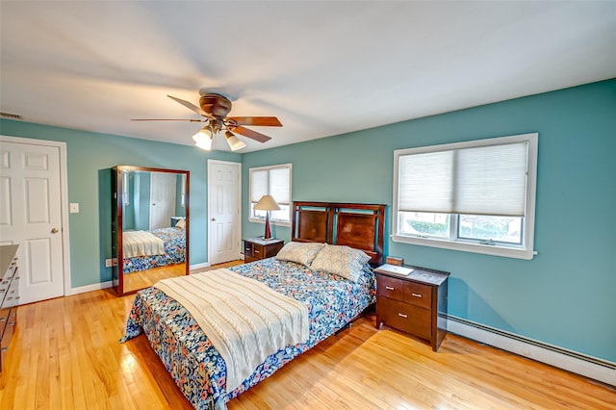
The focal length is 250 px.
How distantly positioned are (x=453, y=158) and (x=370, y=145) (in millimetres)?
1038

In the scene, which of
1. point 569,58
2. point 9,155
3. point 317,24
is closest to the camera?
point 317,24

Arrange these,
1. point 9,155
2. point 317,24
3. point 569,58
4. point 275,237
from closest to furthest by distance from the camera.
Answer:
1. point 317,24
2. point 569,58
3. point 9,155
4. point 275,237

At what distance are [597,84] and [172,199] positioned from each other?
5070 millimetres

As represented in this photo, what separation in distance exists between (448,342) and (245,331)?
2.11 meters

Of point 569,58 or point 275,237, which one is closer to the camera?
point 569,58

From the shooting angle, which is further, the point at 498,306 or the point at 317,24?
the point at 498,306

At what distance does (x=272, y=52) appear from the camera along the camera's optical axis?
64.8 inches

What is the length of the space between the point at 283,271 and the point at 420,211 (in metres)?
1.76

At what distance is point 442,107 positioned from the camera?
2.59m

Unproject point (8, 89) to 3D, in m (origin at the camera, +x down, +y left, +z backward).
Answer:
(-1.02, 2.63, -2.22)

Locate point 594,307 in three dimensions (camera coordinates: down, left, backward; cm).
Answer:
(83, -232, -205)

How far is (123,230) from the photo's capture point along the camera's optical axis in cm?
364

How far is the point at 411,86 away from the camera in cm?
212

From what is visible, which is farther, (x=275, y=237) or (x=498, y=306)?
(x=275, y=237)

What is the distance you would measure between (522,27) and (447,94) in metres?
0.89

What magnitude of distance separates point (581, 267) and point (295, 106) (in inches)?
113

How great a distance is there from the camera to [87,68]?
1850 millimetres

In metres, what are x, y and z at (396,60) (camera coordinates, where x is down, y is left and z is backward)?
(-0.99, -0.60, -1.73)

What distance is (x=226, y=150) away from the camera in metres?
5.12

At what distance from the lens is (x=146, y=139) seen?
13.5 ft

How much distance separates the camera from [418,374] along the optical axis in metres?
2.09

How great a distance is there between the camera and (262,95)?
2.31 meters
